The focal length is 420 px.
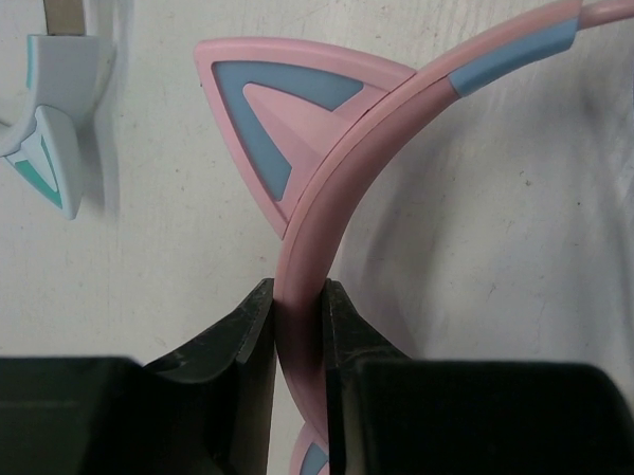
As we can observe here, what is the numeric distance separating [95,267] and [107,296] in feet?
0.060

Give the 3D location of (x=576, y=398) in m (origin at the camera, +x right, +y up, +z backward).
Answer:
(0.021, -0.013, -0.033)

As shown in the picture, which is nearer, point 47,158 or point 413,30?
point 413,30

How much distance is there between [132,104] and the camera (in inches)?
7.77

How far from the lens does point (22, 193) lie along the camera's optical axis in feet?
0.816

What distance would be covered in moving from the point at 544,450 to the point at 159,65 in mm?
201

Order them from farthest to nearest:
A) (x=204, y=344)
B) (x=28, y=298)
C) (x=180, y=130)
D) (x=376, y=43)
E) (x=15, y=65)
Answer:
(x=28, y=298) > (x=15, y=65) > (x=180, y=130) > (x=376, y=43) > (x=204, y=344)

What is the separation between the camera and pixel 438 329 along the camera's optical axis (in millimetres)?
161

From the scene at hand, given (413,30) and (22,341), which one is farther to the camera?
(22,341)

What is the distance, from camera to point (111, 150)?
0.210 metres

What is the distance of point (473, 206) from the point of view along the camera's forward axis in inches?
5.70

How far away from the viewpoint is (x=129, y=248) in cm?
22.2

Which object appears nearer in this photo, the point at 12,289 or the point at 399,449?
the point at 399,449

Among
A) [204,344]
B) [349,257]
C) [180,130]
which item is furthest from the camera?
[180,130]

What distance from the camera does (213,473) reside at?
0.070 m

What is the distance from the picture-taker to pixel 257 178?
4.47 inches

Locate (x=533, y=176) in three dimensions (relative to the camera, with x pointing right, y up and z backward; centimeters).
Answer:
(7.1, 2.0, -13.5)

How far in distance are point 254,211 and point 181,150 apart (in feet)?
0.151

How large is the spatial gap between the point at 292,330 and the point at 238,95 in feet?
0.226

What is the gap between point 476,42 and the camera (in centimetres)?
8.0

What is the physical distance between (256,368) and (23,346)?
0.904 ft

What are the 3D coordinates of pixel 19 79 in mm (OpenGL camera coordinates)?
(-162, 86, -226)

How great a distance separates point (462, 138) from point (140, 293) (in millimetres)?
181
